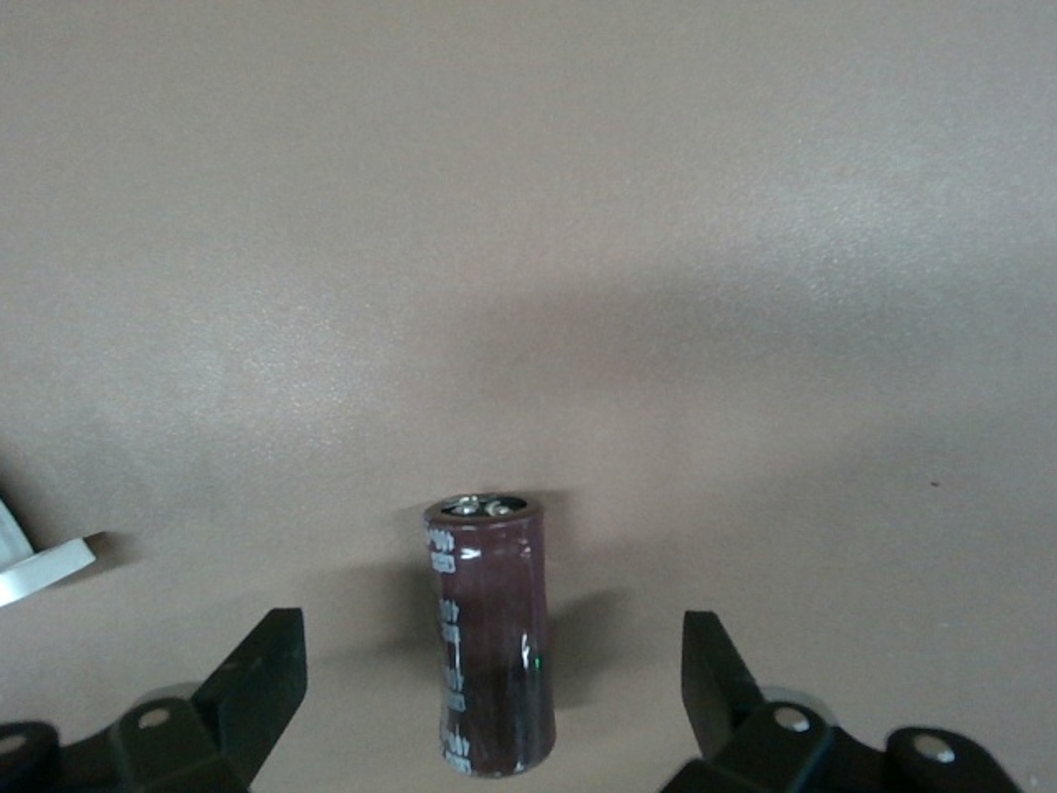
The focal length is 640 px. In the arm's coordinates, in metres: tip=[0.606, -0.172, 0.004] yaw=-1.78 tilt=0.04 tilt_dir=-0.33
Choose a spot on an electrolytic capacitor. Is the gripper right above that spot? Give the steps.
Electrolytic capacitor: pixel (489, 638)
Going straight down, the gripper lands at: (493, 645)
Offset right in the image ≈ 0.000 m
Offset up in the image ≈ 0.009 m
Image right, in the arm's axes = (cos(yaw), sin(yaw)) = (cos(-1.78), sin(-1.78)) = (-0.208, -0.978)
Image up, in the arm's axes = (-sin(yaw), cos(yaw)) = (0.978, -0.208)
Move = offset right × image right + offset up × image up = 0.000 × (-0.208, -0.978) + 0.009 × (0.978, -0.208) = (0.009, -0.002) m
Target = tip + move = (0.606, -0.172) + (0.009, -0.002) = (0.615, -0.174) m
Length of the move = √(0.009² + (-0.002)²) = 0.009 m
Lined up (within 0.02 m)? 0.009 < 0.02, so yes
